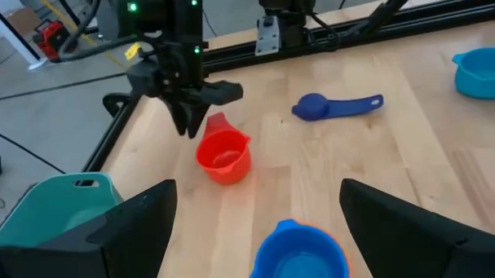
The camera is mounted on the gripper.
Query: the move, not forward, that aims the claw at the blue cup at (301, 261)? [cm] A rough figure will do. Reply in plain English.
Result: To face the blue cup at (301, 261) head-on, the hand should translate 5 centimeters to the right and 14 centimeters down.
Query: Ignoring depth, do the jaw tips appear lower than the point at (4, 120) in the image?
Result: Yes.
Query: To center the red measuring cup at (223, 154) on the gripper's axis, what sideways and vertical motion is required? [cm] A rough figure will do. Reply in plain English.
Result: To line the gripper up with the red measuring cup at (223, 154) in its own frame, it should move 3 centimeters to the left and 9 centimeters down.
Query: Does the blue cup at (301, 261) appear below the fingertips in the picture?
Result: Yes.
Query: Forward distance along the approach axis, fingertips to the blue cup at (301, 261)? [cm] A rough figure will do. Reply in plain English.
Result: The approach-axis offset between the TCP and the blue cup at (301, 261) is 12 centimeters.
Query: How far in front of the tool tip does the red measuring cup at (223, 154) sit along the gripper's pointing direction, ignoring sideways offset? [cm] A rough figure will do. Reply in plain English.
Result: Moving straight along its axis, the tool tip reaches the level of the red measuring cup at (223, 154) after 28 centimeters.
